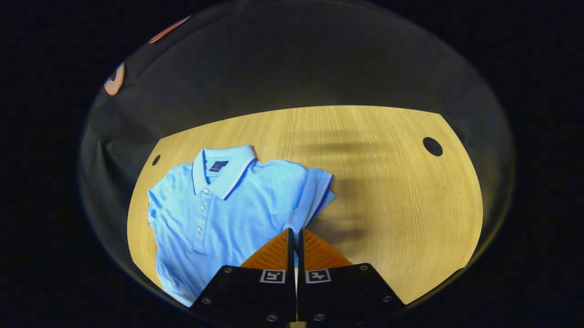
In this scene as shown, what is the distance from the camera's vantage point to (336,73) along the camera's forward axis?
207mm

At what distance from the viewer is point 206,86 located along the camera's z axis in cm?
23.7

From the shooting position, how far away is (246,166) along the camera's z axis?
0.799ft

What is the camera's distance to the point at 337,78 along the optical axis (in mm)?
220

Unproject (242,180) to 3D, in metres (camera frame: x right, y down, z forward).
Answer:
(-0.086, 0.025, 0.241)

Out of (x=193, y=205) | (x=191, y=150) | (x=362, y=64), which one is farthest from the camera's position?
(x=191, y=150)

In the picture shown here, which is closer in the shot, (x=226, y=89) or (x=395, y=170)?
(x=395, y=170)

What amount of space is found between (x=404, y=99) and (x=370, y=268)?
36.4 cm

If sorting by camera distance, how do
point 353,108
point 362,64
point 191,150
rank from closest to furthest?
1. point 362,64
2. point 353,108
3. point 191,150

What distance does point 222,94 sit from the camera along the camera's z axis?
272 millimetres

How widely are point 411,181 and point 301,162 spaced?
0.594 ft

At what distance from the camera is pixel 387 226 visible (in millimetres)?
144

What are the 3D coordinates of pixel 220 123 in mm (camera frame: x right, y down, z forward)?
(-211, -147, 369)

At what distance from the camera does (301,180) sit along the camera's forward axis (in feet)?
0.685

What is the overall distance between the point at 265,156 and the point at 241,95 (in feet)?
0.585

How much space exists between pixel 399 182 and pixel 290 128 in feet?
0.748

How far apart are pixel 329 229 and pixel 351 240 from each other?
0.032m

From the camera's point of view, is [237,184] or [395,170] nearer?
[395,170]

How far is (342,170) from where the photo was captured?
8.16 inches

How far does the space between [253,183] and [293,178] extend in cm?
6.9

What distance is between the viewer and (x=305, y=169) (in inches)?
8.75

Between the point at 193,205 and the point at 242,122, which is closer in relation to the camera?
the point at 193,205

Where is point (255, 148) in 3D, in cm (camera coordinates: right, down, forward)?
(-7.3, -4.3, 27.7)
